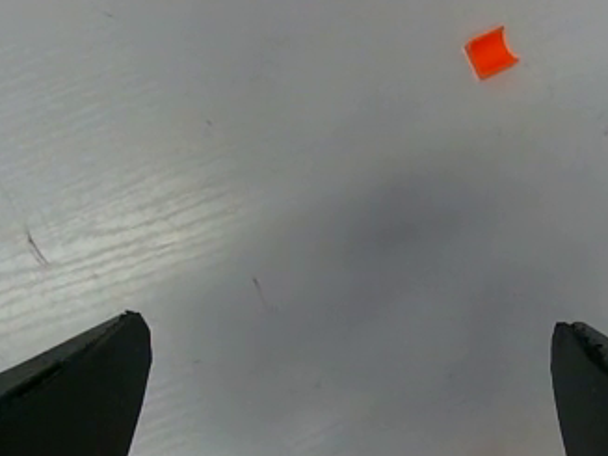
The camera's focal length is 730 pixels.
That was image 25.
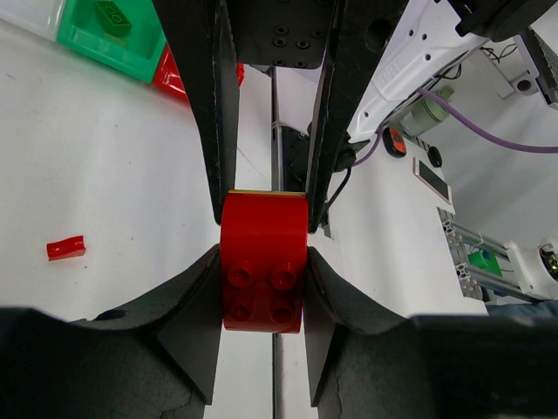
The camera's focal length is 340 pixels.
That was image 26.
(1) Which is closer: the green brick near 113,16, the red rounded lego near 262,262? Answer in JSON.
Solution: {"answer": "red rounded lego"}
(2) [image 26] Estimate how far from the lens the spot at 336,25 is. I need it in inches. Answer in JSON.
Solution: {"answer_in": 4.0}
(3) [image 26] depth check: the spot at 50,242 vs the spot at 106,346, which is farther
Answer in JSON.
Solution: {"answer": "spot at 50,242"}
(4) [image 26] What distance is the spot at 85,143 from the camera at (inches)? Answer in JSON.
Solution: {"answer_in": 16.5}
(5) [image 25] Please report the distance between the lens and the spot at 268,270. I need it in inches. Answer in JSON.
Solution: {"answer_in": 11.5}
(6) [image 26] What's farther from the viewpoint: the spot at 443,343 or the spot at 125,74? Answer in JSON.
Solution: {"answer": "spot at 125,74"}
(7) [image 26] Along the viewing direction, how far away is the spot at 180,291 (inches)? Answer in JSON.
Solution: {"answer_in": 3.6}
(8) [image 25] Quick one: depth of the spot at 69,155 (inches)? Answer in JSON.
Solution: {"answer_in": 11.3}
